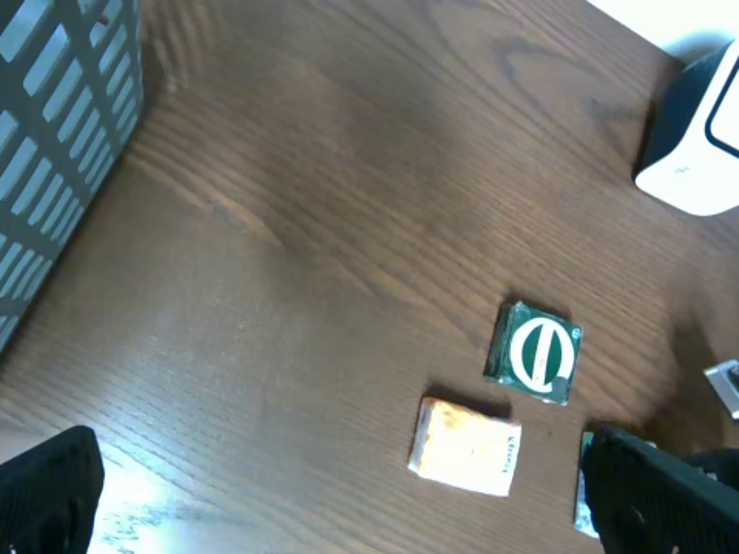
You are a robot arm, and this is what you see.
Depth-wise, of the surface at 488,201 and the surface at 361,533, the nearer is the surface at 361,533.
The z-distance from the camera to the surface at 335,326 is 37.1 centimeters.
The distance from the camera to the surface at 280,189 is 37.4 centimeters.
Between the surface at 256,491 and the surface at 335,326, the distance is 12.7 centimeters.
